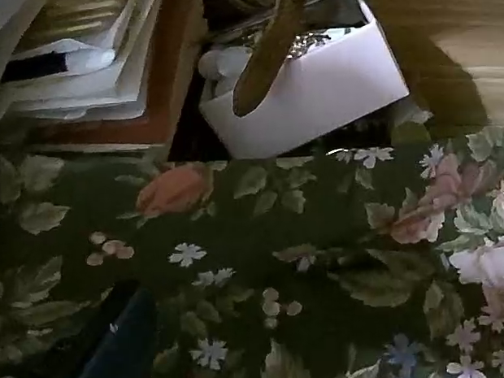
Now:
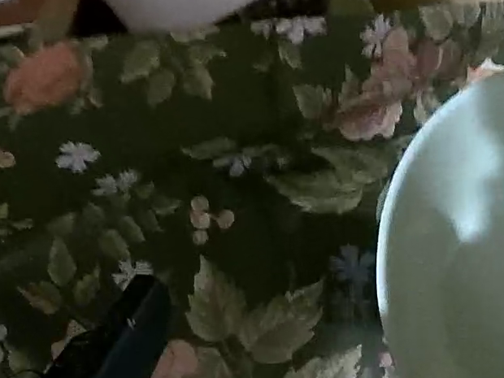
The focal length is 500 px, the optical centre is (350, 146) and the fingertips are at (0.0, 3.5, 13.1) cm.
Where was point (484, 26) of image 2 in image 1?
out of view
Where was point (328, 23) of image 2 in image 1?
[395, 152]
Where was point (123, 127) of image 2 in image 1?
[227, 232]
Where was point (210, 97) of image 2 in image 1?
[301, 211]
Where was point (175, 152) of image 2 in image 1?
[265, 253]
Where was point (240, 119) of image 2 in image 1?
[320, 229]
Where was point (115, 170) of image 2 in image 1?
[216, 267]
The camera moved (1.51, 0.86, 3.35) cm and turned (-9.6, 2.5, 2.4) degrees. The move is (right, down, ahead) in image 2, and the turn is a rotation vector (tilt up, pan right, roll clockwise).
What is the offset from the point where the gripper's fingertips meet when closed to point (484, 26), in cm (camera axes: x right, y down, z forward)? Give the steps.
In image 1: out of view, so can't triangulate
Depth: about 21.6 cm
Right of the camera: about 6.1 cm
Down from the camera: about -5.4 cm
From the fingertips = (right, down, depth) - fingertips = (6.1, -5.4, 21.6) - (0.0, 3.5, 13.1) = (6.1, -8.9, 8.5) cm
Between the fingers? no
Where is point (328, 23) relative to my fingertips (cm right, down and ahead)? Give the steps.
In image 1: (395, 152)
Lens distortion: small
With the camera's turn undone = (395, 152) rotated by (9.6, -2.5, -2.4) degrees = (372, 66)
Shift in x = 372 - 328 = 44 px
Pixels from centre = 372 - 350 = 22 px
Depth = (focal length * move right - pixels from centre * move ahead) / shift = (500 * 1.51 - 22 * 3.35) / 44 = (755 - 73.7) / 44 = 681.3 / 44 = 15.5 cm
Right of the camera = (x - centre x) * depth / focal length = (328 - 350) * 15.5 / 500 = -0.7 cm
Down from the camera = (y - centre y) * depth / focal length = (23 - 146) * 15.5 / 500 = -3.8 cm
From the fingertips = (right, down, depth) - fingertips = (-0.7, -3.8, 15.5) - (0.0, 3.5, 13.1) = (-0.7, -7.3, 2.4) cm
Between the fingers? no
